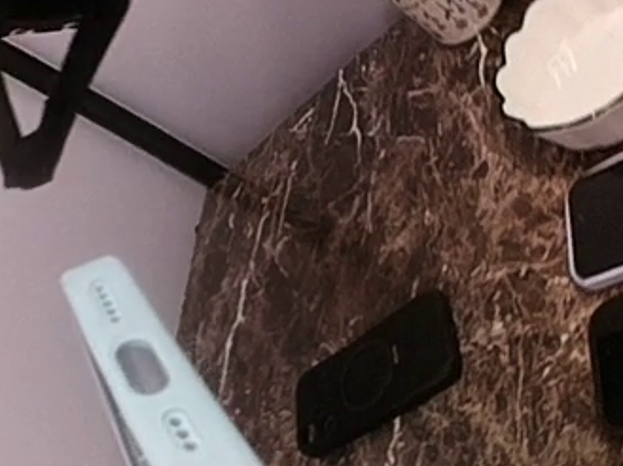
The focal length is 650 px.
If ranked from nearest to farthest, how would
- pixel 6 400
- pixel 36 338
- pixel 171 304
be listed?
pixel 6 400, pixel 36 338, pixel 171 304

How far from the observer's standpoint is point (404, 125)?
23.19 inches

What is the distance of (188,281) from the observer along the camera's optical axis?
0.844m

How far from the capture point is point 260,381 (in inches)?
23.03

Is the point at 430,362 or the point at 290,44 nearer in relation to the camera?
the point at 430,362

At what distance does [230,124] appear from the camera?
95.2 centimetres

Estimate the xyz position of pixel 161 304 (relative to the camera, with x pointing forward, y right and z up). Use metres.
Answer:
(0.835, -0.196, -0.093)

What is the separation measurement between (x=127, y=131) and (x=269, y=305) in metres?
0.436

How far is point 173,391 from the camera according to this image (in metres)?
0.080

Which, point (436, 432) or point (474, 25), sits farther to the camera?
point (474, 25)

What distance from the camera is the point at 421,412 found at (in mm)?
408

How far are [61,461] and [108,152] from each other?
0.449 meters

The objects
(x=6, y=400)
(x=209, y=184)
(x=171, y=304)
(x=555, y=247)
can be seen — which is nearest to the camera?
(x=555, y=247)

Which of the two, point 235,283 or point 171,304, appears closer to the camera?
point 235,283

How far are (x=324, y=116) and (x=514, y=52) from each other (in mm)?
329

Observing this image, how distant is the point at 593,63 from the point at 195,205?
0.672 m

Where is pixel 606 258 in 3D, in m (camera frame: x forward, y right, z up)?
(0.333, 0.162, -0.013)

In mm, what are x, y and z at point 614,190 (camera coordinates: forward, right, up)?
(347, 175, 25)

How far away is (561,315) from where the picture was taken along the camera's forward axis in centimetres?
35.6

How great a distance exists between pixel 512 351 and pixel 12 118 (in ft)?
0.989

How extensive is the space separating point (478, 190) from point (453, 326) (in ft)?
0.352

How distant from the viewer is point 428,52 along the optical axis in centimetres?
61.6

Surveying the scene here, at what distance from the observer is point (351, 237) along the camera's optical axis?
57.8cm
